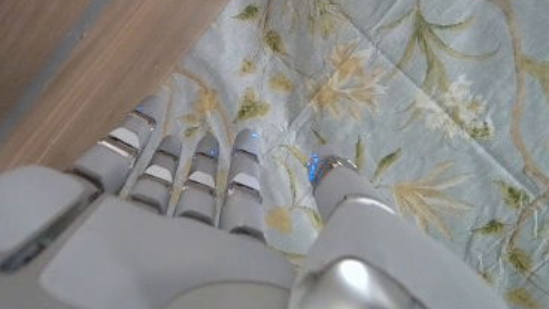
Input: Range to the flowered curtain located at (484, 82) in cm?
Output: About 46.0cm
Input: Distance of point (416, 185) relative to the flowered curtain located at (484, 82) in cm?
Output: About 14.3cm
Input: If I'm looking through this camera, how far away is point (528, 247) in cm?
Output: About 50.0cm
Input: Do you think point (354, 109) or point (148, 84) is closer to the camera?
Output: Point (148, 84)
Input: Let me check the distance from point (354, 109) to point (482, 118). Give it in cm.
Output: About 15.5cm
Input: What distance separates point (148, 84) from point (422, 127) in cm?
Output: About 36.3cm
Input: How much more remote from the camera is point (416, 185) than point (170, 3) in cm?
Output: About 18.6cm
